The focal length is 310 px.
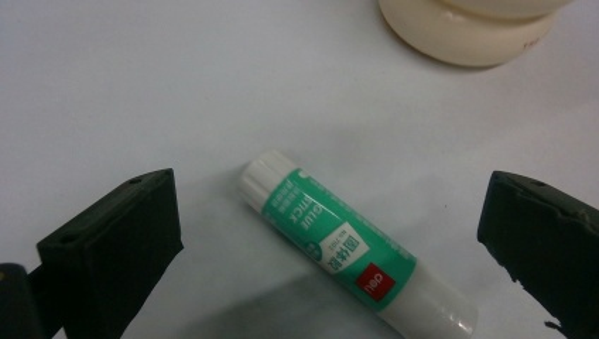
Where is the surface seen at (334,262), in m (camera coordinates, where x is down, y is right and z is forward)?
(0.033, 0.013, 0.111)

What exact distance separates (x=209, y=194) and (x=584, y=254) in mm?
125

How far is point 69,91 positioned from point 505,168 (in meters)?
0.23

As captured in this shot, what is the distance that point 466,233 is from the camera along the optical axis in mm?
139

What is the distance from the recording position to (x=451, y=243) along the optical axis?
13.6 centimetres

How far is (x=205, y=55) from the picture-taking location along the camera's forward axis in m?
0.17

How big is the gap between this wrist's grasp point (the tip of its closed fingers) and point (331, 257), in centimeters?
2.5

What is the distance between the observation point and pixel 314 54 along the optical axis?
0.585 feet

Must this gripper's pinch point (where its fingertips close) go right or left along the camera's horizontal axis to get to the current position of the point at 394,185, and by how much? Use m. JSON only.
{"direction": "right", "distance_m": 0.036}

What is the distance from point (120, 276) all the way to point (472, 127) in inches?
6.71

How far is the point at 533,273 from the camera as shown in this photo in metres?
0.07

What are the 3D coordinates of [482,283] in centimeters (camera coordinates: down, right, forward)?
(4.8, 7.8, 13.0)

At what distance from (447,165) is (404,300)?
0.251ft

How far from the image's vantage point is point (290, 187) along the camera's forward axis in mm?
117

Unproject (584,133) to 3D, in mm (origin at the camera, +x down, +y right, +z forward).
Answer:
(-20, 157, 168)

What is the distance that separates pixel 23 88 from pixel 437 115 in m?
0.22

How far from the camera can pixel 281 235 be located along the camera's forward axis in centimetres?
13.4

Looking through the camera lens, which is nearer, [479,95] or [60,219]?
[60,219]

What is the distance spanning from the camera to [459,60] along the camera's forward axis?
0.17 metres

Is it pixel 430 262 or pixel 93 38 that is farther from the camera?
pixel 93 38

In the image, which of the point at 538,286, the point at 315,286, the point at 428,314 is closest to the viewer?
the point at 538,286

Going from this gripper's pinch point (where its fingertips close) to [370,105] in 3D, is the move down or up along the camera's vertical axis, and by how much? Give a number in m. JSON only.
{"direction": "up", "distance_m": 0.042}

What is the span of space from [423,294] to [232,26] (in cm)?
17.3

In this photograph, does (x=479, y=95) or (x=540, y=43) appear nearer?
(x=479, y=95)

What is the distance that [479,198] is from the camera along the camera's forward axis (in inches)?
5.78

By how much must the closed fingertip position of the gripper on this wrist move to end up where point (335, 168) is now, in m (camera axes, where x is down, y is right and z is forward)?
(-0.008, 0.008, 0.035)

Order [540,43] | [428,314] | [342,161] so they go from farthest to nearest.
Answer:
[540,43] > [342,161] > [428,314]
